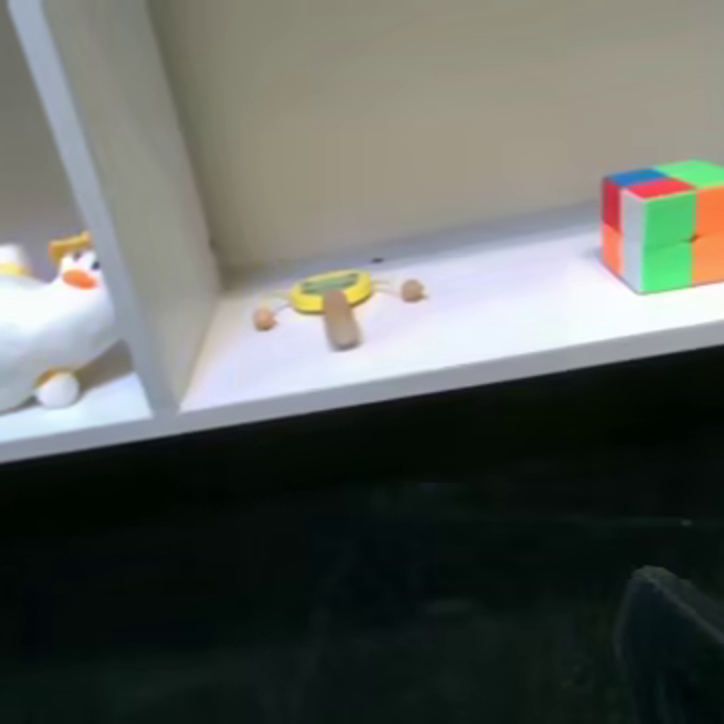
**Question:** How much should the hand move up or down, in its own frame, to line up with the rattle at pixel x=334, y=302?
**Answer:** 7.1 cm down

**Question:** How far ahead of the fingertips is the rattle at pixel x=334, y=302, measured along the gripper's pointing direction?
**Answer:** about 27.3 cm

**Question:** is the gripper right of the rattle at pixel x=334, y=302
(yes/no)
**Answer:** no

